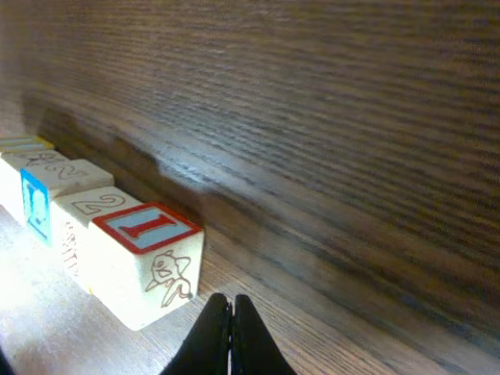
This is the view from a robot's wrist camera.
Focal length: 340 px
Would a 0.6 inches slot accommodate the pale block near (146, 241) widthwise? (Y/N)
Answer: N
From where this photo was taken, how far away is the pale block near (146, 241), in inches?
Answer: 4.4 inches from the camera.
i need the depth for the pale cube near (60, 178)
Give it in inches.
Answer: It's roughly 5.8 inches from the lens.
